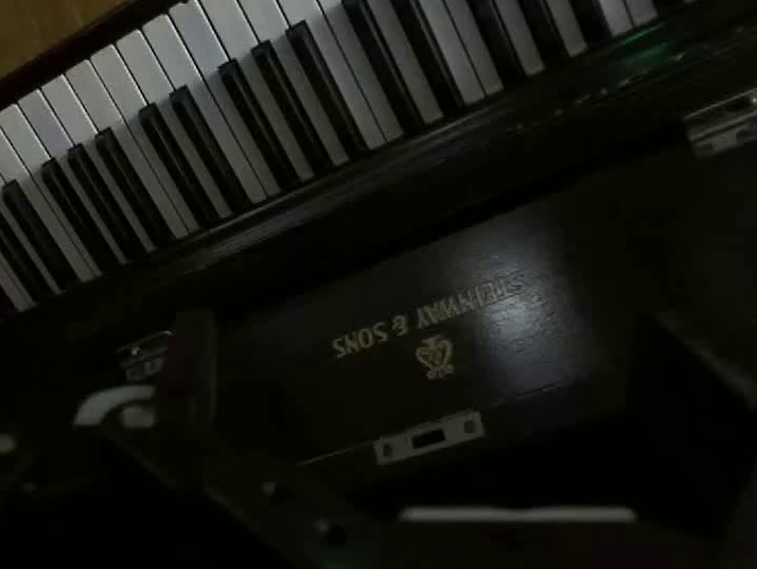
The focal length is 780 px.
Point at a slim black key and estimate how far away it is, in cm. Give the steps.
Location: (233, 76)
Edges: (225, 63), (290, 186)
Apparent size = sqrt((290 - 225)**2 + (186 - 63)**2) = 139 px
Real size ~ 9.6 cm
Depth = focal length * real size / apparent size = 780 * 9.6 / 139 = 53.9 cm
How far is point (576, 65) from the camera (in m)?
0.470
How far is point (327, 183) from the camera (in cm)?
53.5
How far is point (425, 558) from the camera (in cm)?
8.1
